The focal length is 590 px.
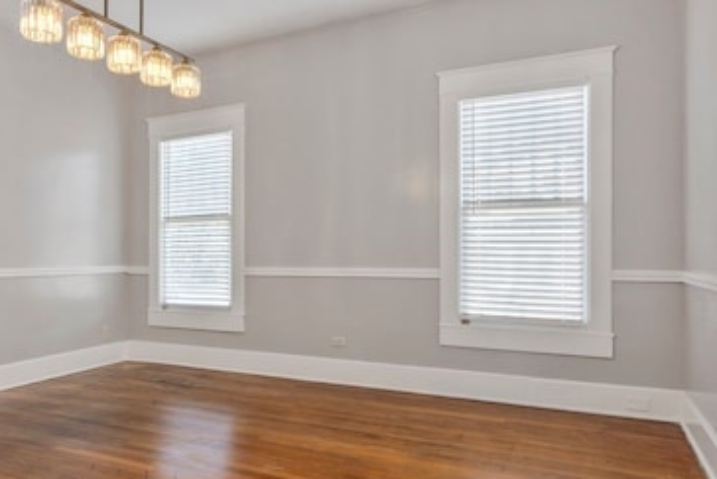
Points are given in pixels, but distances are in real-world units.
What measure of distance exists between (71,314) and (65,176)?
1.23 metres

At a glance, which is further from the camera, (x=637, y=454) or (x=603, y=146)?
(x=603, y=146)

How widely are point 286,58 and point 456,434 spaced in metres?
3.29

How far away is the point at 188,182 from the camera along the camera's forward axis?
5.37 metres

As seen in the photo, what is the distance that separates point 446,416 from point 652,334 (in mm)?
1418

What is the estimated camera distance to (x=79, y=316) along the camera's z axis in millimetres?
5032

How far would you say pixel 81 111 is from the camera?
199 inches

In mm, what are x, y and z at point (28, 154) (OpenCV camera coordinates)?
(-2720, -701, 4508)

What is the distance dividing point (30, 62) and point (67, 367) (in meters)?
2.63

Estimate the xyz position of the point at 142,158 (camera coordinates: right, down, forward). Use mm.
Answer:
(-2133, -797, 5542)

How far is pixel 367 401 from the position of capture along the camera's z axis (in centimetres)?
427

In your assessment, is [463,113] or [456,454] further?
[463,113]

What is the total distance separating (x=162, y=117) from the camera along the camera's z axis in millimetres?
5444

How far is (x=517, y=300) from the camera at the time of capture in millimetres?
4289

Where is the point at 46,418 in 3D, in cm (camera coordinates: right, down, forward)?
(-205, 118, 358)

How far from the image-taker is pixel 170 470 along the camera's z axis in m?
2.81

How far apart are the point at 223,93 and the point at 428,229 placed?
225 cm

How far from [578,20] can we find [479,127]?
35.9 inches

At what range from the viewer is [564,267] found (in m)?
4.20

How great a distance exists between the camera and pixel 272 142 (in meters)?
5.04

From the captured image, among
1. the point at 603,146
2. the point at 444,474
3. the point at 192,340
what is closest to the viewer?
the point at 444,474

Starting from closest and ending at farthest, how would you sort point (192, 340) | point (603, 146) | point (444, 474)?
point (444, 474)
point (603, 146)
point (192, 340)

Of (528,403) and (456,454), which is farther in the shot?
(528,403)
